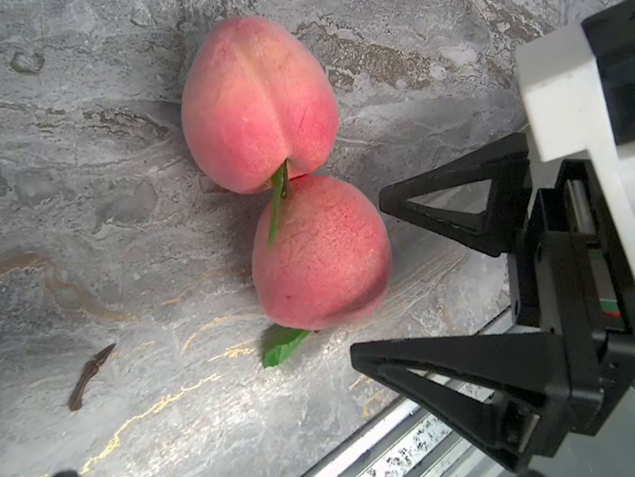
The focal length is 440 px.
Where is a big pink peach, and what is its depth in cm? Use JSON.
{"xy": [259, 104], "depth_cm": 19.0}
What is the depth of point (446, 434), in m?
0.31
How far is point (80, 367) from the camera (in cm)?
21.4
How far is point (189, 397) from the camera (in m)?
0.23
